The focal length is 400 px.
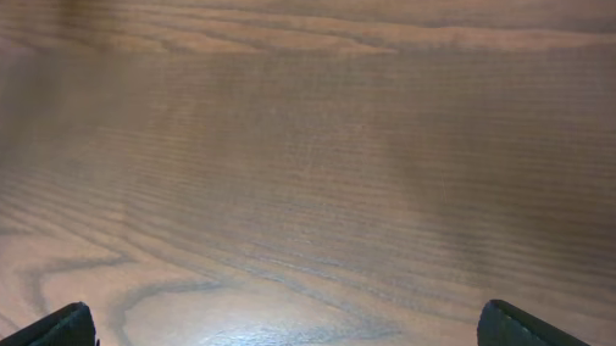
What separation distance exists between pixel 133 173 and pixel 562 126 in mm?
298

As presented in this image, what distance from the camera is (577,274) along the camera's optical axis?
20.8 centimetres

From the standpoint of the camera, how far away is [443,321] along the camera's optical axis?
0.22m

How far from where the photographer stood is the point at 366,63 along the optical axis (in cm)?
28.2

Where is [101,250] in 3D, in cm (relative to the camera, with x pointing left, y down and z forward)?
(16.3, 6.1, 29.9)

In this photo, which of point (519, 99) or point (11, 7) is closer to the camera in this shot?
point (519, 99)

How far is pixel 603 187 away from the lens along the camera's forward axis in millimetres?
218

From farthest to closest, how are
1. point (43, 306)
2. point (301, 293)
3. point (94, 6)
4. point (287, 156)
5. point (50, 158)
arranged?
point (94, 6), point (50, 158), point (43, 306), point (287, 156), point (301, 293)

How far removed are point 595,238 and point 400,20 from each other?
179 millimetres

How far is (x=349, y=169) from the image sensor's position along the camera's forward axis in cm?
26.2

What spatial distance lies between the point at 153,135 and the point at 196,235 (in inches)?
3.89

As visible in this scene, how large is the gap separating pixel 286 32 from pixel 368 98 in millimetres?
91

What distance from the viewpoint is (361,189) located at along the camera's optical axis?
255 mm

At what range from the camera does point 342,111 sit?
276 mm

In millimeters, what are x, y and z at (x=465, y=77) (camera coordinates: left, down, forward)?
(-99, -60, 259)

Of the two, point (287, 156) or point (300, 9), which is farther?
point (300, 9)

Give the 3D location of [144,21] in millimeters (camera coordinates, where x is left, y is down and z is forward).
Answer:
(153, -142, 364)

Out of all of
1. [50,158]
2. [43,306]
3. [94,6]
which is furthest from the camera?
[94,6]

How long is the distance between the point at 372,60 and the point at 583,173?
0.14 metres

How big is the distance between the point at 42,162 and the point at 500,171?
14.74 inches

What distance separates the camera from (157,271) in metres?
0.28

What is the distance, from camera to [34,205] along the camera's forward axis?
1.100 feet
